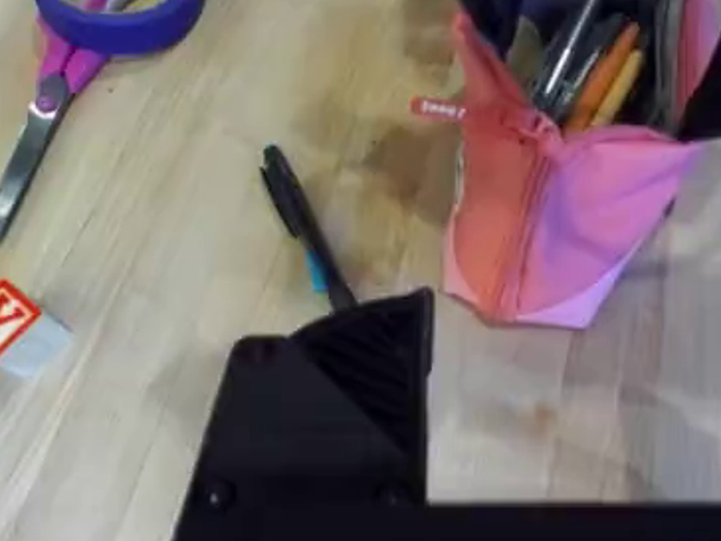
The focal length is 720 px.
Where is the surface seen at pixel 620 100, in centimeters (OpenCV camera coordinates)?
(13.6, -8.9, 36.3)

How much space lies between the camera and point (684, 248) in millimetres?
363

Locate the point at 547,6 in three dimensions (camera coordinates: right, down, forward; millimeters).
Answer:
(104, -146, 389)

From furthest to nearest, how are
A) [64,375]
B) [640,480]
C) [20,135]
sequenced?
[20,135], [64,375], [640,480]

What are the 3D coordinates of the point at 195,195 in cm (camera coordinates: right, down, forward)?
(-8.9, -4.1, 40.4)

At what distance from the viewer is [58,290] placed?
1.271 feet

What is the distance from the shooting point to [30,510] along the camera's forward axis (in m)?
0.343

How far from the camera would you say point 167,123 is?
1.395 feet

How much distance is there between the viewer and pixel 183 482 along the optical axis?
0.340 meters

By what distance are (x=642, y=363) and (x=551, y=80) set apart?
0.500 feet

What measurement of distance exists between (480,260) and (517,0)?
0.117m

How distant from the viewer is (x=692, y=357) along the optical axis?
33.9 cm

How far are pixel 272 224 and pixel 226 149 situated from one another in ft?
0.186

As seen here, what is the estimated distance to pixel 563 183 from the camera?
0.938 feet

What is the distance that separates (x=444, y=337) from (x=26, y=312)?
19.4 cm

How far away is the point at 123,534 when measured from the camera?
1.098 feet

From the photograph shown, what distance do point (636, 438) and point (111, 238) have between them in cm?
28.4

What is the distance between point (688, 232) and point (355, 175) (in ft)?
0.596

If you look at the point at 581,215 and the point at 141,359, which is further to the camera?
the point at 141,359

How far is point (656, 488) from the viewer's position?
316mm

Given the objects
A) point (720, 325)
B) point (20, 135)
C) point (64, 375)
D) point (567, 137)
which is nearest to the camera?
point (567, 137)

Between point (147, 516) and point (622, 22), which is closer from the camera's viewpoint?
point (147, 516)

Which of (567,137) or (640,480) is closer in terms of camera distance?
(567,137)
